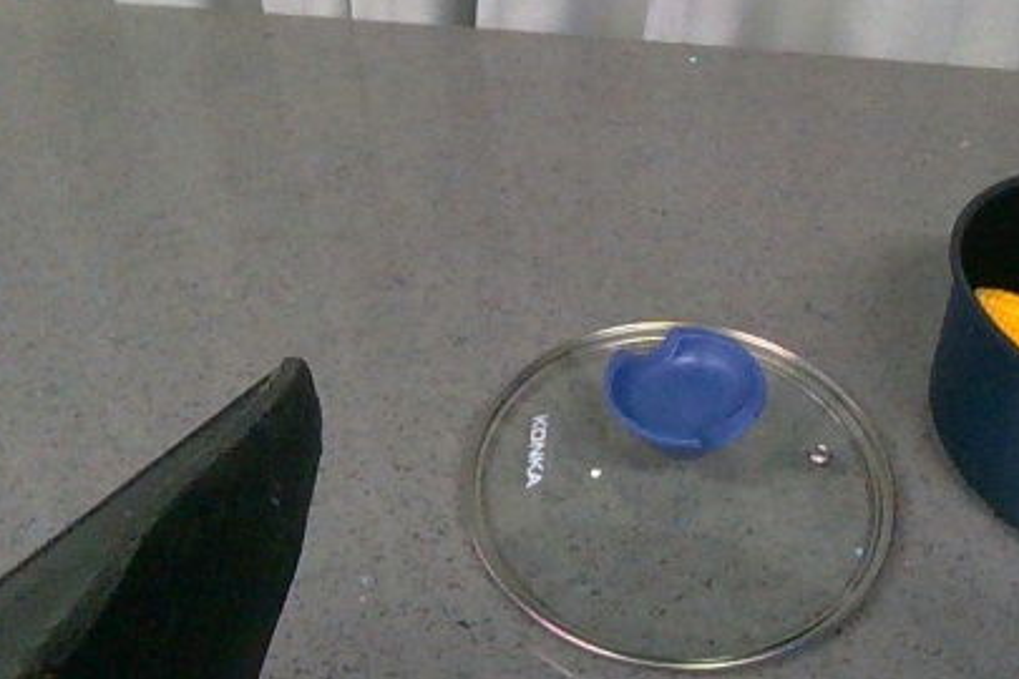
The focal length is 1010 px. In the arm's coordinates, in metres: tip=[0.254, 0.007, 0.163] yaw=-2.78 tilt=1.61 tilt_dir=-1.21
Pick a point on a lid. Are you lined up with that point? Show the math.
Lid: pixel (680, 496)
Where the gripper would land if lowered vertically: below the picture
Offset right in the picture ~ 0.023 m
Offset up in the picture ~ 0.213 m
Picture right, in the arm's axes = (cos(yaw), sin(yaw)) = (cos(-2.78), sin(-2.78)) = (-0.935, -0.354)
Picture up, in the arm's axes = (-sin(yaw), cos(yaw)) = (0.354, -0.935)
Move = offset right * picture right + offset up * picture up = 0.023 * (-0.935, -0.354) + 0.213 * (0.354, -0.935) = (0.054, -0.207) m
Target = tip + move = (0.254, 0.007) + (0.054, -0.207) = (0.308, -0.200) m
Length of the move = sqrt(0.054**2 + (-0.207)**2) = 0.214 m
Lined up (within 0.02 m)? 0.214 >= 0.02, so no
